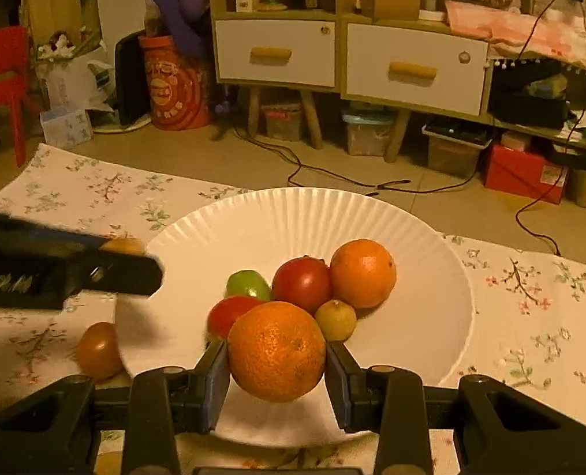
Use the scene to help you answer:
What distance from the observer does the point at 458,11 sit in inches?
36.97

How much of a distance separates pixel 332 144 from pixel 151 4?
800mm

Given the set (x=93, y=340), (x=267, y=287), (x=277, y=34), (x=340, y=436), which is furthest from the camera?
(x=277, y=34)

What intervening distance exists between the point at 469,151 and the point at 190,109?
91.5 centimetres

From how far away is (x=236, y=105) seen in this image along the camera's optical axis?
1319 millimetres

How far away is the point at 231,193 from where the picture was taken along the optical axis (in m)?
0.402

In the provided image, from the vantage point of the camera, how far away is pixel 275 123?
1.300m

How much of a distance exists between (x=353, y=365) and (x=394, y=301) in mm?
149

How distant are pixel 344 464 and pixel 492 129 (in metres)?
1.080

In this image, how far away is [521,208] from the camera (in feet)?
3.296

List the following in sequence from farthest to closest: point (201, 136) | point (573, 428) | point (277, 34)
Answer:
point (201, 136) → point (277, 34) → point (573, 428)

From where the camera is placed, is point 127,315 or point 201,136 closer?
point 127,315

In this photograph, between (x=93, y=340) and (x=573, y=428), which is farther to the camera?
(x=93, y=340)

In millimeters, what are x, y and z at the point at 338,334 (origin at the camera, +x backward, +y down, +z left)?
(-241, 55, -26)

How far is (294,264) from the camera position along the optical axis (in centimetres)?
26.4

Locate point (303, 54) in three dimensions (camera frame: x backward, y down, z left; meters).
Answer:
(-1.090, -0.496, -0.033)

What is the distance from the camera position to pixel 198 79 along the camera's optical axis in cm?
136.4

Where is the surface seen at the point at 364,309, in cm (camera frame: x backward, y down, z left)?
(-26.9, 4.6, -4.5)

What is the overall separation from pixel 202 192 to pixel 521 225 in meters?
0.842

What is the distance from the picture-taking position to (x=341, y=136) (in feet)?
4.208

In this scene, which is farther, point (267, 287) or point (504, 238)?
point (504, 238)

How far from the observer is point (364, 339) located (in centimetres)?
24.8

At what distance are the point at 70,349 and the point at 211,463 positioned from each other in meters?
0.133
